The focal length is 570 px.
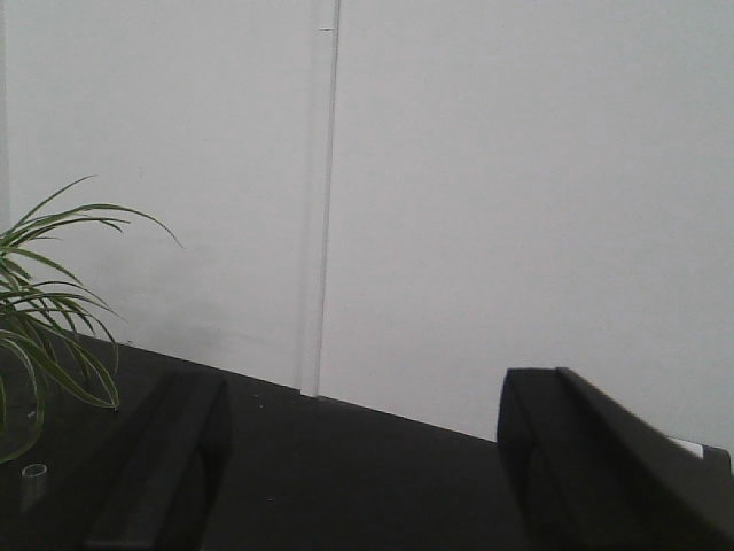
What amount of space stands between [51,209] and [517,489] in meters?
1.205

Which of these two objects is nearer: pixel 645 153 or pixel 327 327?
pixel 645 153

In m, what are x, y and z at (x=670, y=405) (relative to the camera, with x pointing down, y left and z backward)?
(0.182, -0.374, -0.705)

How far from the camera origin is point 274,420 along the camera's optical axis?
0.816 meters

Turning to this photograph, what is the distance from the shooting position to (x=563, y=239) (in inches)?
28.79

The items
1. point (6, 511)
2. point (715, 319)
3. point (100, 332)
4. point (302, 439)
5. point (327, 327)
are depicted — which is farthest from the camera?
point (100, 332)

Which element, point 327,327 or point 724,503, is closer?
point 724,503

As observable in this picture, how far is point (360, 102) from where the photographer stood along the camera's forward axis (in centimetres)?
82.2

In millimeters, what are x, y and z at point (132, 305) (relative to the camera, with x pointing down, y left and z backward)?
(88, 434, -1057)

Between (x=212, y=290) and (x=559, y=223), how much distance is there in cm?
57.6

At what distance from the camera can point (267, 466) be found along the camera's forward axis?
696 millimetres

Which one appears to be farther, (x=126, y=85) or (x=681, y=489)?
(x=126, y=85)

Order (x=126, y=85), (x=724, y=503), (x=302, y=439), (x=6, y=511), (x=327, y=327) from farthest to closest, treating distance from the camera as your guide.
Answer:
(x=126, y=85)
(x=327, y=327)
(x=302, y=439)
(x=6, y=511)
(x=724, y=503)

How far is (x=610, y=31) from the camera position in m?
0.684

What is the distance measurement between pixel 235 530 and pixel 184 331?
50.0 centimetres

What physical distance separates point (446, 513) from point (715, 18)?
0.630 m

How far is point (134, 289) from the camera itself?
105.0 centimetres

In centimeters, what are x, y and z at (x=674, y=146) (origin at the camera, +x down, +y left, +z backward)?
(-13.1, -36.1, -67.0)

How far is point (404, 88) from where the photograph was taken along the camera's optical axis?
2.605ft

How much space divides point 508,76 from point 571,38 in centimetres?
8.4

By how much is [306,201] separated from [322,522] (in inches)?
18.23

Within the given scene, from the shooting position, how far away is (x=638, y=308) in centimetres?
70.6

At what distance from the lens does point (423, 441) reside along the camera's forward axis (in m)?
0.788
